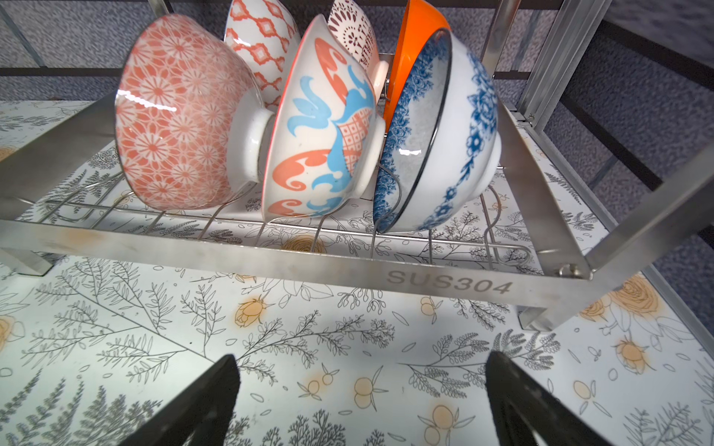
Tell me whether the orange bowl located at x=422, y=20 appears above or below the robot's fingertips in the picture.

In the picture, the orange bowl located at x=422, y=20 is above the robot's fingertips.

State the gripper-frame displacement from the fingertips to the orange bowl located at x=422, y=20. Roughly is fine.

Head 48 mm right, 135 mm up and 184 mm forward.

